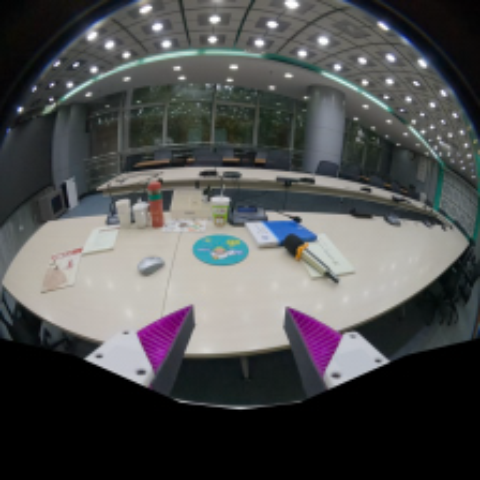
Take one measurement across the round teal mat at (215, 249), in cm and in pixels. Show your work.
Physical size ≈ 21.1 cm
Edge pixels: (193, 249), (247, 249)
Size in the image = 247 - 193 = 54 px
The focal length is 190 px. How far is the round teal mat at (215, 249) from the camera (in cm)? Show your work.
Depth = focal length × physical size / size in the image = 190 × 21.1 / 54 = 74.2 cm
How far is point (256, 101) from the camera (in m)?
4.519
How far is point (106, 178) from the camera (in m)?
4.228
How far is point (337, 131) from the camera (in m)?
3.400
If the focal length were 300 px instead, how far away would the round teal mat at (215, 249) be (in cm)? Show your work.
Depth = focal length × physical size / size in the image = 300 × 21.1 / 54 = 117.2 cm
